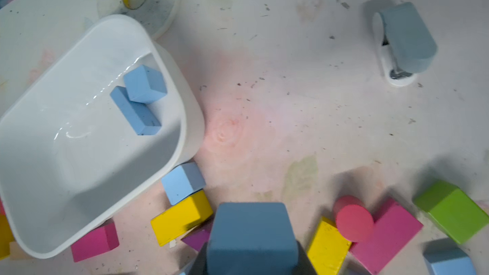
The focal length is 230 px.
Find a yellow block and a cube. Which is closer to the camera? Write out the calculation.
Yellow block: at (190, 212), depth ≈ 23.7 cm
Cube: at (454, 212), depth ≈ 17.6 cm
Comparison: 17.6 < 23.7
Closer to the camera: cube
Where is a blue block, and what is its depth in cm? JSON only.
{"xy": [140, 117], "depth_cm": 25.7}
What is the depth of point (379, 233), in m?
0.199
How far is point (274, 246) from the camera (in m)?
0.074
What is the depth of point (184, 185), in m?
0.238
